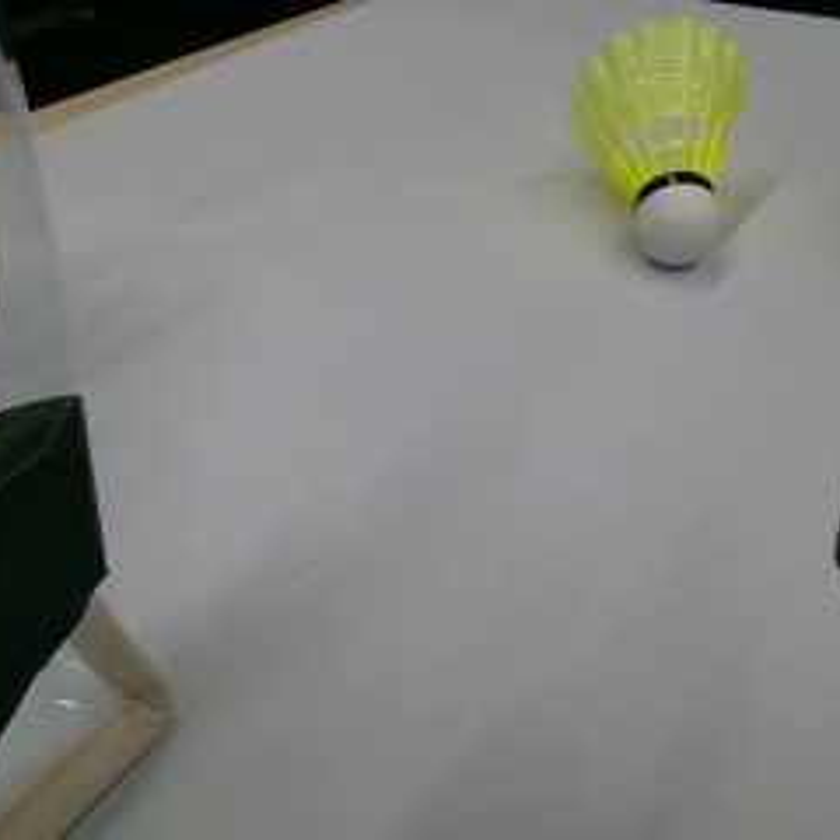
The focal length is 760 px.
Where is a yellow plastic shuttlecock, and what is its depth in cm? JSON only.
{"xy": [659, 82], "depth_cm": 26.0}
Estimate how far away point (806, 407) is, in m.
0.205
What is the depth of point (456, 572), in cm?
17.1
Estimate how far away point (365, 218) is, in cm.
29.2
